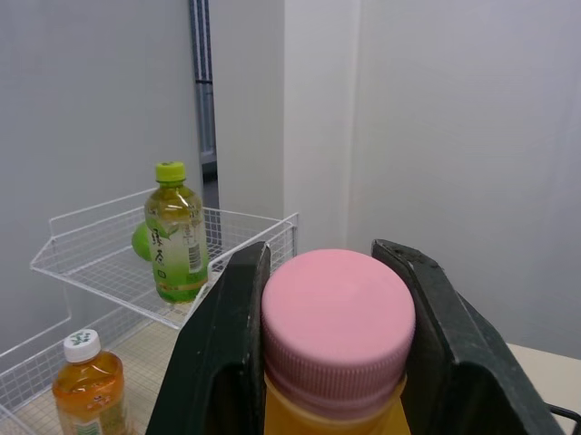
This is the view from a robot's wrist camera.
Operator: distance the spot at pixel (284, 110) and the spot at pixel (188, 31)
[millimeters]
Robot: 300
Operator: Is the spot at pixel (188, 31) less than 2000 mm from the camera?
Robot: Yes.
Operator: Checking: how far is the spot at pixel (279, 296) from my camera right now? [millimeters]
Robot: 73
Operator: For this image, determine the depth of the spot at pixel (284, 110). [millimeters]
Robot: 778
Operator: Looking at this photo, what's the depth of the spot at pixel (289, 304)? [millimeters]
Robot: 72
Operator: How much extra depth does the spot at pixel (186, 206) have over the spot at pixel (486, 340)? [millimeters]
Robot: 310
Operator: Give me the range from the camera to the spot at pixel (366, 314). [millimeters]
Robot: 69
Operator: How far is it from the spot at pixel (366, 314) over to the spot at pixel (486, 340)? [millimeters]
Robot: 21
